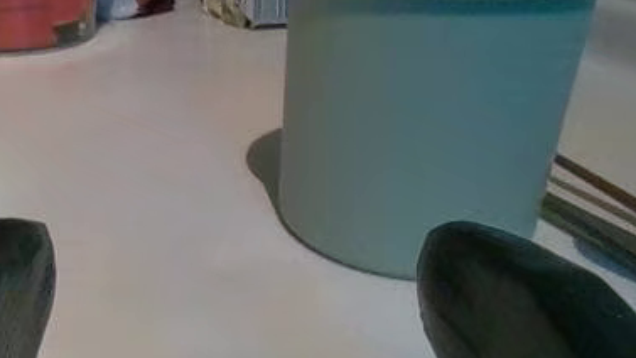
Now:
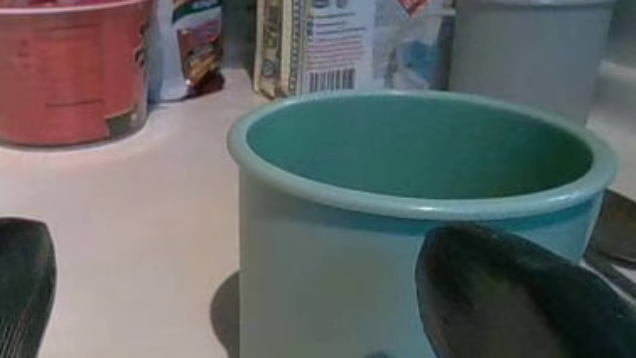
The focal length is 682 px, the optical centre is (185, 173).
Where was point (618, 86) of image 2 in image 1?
out of view
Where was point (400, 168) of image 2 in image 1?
hidden
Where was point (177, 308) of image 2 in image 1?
[108, 170]
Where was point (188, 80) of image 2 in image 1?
out of view
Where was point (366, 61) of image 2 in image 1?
out of view
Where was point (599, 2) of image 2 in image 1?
out of view
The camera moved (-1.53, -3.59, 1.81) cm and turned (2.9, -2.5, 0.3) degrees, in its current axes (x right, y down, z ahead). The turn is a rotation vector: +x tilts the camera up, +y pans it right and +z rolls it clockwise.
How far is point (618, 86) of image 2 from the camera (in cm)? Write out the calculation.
Same point in image 1: out of view, so can't triangulate
Depth ~ 39.3 cm
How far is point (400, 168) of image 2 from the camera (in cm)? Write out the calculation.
Same point in image 1: hidden, so can't triangulate
Depth ~ 20.0 cm
